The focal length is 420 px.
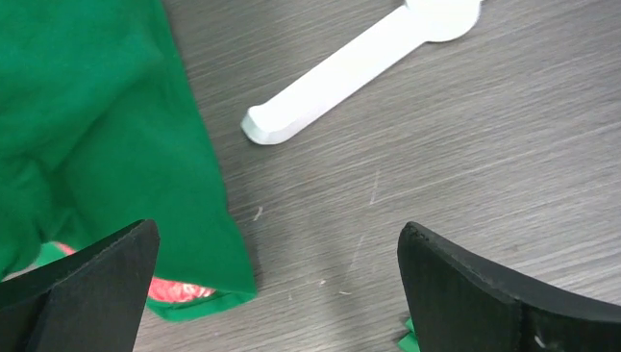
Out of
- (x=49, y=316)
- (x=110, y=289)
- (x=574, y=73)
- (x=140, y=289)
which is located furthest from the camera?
(x=574, y=73)

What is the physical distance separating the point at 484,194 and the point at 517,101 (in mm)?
78

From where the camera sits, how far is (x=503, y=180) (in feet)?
1.005

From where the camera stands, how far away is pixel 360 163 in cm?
32.6

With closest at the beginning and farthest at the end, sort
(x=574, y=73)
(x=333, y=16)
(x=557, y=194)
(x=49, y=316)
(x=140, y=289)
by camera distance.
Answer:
(x=49, y=316), (x=140, y=289), (x=557, y=194), (x=574, y=73), (x=333, y=16)

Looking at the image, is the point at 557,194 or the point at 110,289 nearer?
the point at 110,289

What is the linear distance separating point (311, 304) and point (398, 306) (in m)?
0.061

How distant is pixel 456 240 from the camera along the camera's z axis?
29.9 cm

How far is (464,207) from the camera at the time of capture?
305mm

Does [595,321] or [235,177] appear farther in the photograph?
[235,177]

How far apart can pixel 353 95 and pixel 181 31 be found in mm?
180

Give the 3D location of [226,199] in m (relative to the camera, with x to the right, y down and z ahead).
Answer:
(-0.068, 0.019, 0.329)

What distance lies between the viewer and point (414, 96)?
13.20 inches

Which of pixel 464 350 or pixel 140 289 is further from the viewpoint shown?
pixel 140 289

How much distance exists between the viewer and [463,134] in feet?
1.052

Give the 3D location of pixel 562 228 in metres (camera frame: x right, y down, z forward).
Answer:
(0.171, 0.036, 0.291)

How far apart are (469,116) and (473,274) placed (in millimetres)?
253

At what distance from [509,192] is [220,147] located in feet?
0.732

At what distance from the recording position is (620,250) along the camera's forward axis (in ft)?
0.927

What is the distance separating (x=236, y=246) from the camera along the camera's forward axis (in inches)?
11.09

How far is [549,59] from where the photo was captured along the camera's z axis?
0.328 m

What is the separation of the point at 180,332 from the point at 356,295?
13.6 cm

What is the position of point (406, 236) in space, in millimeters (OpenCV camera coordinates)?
(31, 20, 140)
